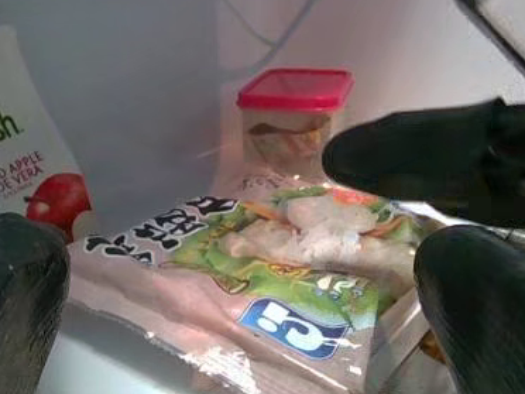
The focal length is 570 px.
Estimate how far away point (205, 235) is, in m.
0.28
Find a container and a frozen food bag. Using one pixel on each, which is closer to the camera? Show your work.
Container: pixel (290, 105), depth ~ 36.2 cm
Frozen food bag: pixel (268, 281), depth ~ 23.9 cm
Depths: 23.9 < 36.2
Answer: frozen food bag
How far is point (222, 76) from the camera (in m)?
0.44
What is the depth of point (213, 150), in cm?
45.0
